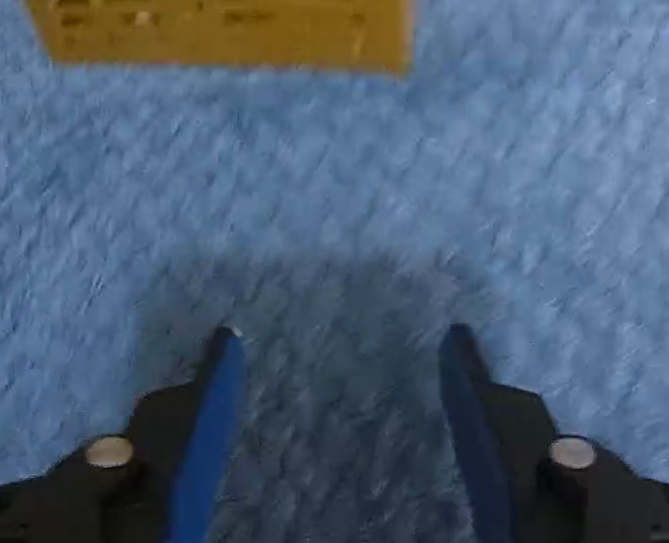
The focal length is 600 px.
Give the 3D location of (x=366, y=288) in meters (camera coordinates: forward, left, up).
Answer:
(0.158, -0.008, -0.005)

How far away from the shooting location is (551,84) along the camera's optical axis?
0.622 ft

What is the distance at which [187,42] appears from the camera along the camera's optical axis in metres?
0.20

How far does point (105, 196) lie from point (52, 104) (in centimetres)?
6.2

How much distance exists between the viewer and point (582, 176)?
169mm

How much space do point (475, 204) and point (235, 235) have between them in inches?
2.74

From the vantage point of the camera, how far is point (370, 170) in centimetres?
17.8

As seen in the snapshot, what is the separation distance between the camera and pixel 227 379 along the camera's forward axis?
107mm

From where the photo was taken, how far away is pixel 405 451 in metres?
0.14

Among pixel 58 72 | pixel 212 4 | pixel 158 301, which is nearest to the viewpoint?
pixel 158 301

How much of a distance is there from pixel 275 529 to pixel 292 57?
15.3 cm

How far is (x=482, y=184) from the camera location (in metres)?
0.17

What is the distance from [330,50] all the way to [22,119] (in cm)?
12.5

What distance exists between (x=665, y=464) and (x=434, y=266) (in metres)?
0.08

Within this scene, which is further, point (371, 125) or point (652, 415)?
point (371, 125)

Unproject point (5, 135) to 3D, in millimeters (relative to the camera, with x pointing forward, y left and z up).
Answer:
(205, 130, 49)

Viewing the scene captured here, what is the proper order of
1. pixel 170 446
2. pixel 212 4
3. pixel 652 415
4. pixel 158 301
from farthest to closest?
1. pixel 212 4
2. pixel 158 301
3. pixel 652 415
4. pixel 170 446

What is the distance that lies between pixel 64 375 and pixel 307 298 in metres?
0.07

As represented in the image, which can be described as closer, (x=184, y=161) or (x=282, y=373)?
(x=282, y=373)

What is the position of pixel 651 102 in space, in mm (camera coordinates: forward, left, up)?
(181, -110, 55)

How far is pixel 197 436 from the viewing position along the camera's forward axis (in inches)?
3.51

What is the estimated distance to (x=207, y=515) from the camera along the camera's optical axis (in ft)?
0.28

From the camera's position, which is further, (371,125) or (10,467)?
(371,125)
